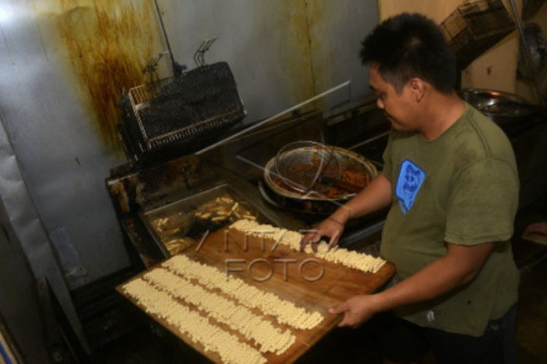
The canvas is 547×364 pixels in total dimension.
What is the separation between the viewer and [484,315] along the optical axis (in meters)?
1.67

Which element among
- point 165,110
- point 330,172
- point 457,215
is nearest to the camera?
point 457,215

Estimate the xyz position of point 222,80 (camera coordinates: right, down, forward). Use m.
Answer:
(-0.34, -0.67, 2.70)

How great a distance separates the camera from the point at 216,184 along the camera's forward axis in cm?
303

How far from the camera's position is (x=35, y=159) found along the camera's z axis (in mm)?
2902

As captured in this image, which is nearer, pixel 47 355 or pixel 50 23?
pixel 47 355

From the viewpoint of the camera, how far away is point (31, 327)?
192cm

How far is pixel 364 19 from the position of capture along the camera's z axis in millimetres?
3953

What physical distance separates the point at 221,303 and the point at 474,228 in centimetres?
99

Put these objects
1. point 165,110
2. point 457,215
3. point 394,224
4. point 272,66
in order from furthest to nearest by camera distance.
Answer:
point 272,66 > point 165,110 > point 394,224 > point 457,215

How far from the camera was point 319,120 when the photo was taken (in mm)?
3613

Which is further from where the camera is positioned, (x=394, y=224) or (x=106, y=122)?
(x=106, y=122)

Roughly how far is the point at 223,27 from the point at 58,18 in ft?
3.92

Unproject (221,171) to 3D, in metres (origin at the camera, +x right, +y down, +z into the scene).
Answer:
(-0.40, -0.08, 3.13)

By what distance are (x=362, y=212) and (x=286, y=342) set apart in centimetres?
90

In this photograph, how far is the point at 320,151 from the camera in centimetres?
311

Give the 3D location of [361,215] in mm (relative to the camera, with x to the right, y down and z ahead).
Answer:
(455, 173, 2115)

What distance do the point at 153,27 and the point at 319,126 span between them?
157 centimetres

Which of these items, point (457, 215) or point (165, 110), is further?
point (165, 110)

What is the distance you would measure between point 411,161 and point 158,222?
176 cm

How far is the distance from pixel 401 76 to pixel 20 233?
8.69ft

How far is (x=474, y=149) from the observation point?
1424mm

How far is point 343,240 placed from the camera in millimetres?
2395
